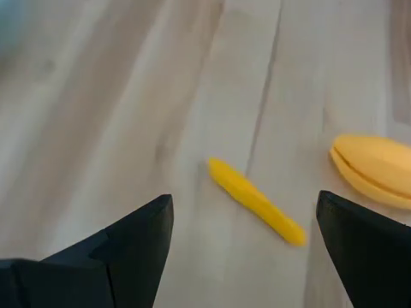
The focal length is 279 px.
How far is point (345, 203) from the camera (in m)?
0.09
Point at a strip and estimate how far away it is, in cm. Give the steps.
Pixel: (254, 203)
Edges: (208, 161), (304, 246)
Apparent span = √((304 − 208)² + (246 − 161)²) = 128 px
Actual span ≈ 7.1 cm
Depth = focal length × actual span / apparent span = 279 × 7.1 / 128 = 15.5 cm
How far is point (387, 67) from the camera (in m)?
0.21
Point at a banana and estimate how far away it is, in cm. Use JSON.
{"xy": [409, 169], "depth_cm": 14.7}
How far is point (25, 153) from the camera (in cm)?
15.4
